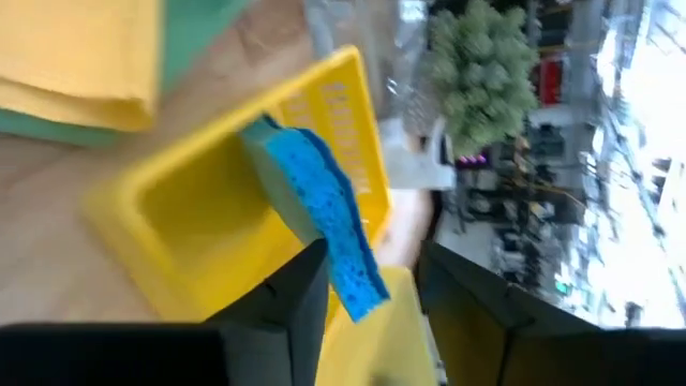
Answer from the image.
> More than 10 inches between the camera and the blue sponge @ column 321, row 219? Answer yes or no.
no
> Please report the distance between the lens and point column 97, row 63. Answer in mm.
roughly 114 millimeters
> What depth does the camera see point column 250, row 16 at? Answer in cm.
roughly 20.1 centimeters
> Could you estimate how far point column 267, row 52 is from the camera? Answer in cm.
roughly 21.4 centimeters
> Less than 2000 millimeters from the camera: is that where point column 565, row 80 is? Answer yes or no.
no
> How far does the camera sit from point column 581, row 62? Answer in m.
roughly 4.415 meters
